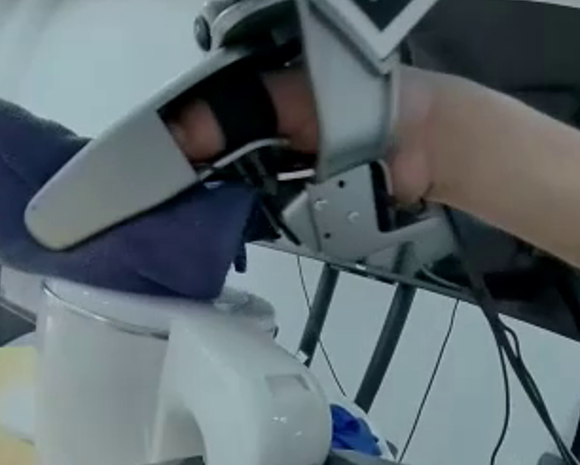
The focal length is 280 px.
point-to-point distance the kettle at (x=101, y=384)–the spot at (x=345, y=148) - 5.2 inches
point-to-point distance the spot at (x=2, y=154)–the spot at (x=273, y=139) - 5.1 inches
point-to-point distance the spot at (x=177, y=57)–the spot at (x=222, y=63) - 55.7 inches
